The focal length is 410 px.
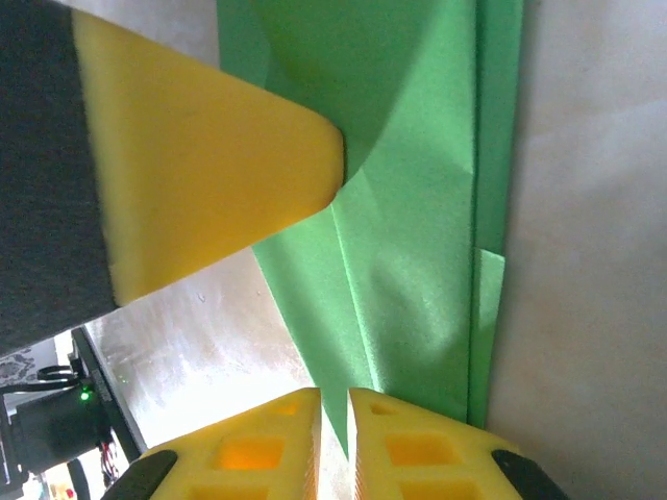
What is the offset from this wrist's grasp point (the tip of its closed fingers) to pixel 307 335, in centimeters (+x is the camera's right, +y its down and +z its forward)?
(-0.8, -1.2, 2.2)

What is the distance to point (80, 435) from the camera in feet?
1.18

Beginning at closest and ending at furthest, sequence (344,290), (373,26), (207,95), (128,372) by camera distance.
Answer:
1. (207,95)
2. (373,26)
3. (344,290)
4. (128,372)

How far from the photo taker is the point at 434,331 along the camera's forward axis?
80mm

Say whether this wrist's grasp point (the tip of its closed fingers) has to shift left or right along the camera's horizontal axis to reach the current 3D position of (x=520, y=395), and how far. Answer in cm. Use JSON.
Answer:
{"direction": "right", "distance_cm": 3.2}

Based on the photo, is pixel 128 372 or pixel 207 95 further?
pixel 128 372

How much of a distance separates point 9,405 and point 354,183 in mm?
404

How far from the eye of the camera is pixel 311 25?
0.09m

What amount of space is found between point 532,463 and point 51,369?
0.50 meters

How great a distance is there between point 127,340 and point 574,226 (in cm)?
29.6

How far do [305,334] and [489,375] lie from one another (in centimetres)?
5.5

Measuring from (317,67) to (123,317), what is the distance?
256 mm

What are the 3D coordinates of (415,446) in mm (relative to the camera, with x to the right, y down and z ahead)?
(14, 34, 71)

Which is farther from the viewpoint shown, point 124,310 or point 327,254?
point 124,310

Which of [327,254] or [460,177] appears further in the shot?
[327,254]

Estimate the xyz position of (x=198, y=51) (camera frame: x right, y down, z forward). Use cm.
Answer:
(-4.6, -6.8, 13.7)

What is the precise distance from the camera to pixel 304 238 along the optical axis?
107 millimetres

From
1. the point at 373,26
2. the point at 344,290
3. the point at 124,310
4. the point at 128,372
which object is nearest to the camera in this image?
the point at 373,26

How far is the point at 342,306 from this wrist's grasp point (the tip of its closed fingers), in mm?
24

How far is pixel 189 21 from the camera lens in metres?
0.14

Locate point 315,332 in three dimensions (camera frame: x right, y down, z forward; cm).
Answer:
(-0.5, 2.2, 11.3)

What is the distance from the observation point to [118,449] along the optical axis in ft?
1.13

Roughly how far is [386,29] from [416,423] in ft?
0.23

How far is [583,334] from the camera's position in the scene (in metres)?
0.06

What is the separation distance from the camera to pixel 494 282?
7.0 cm

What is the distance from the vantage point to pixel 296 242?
0.11 m

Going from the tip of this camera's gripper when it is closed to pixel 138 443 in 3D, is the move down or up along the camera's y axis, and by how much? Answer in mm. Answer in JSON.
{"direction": "down", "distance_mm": 116}
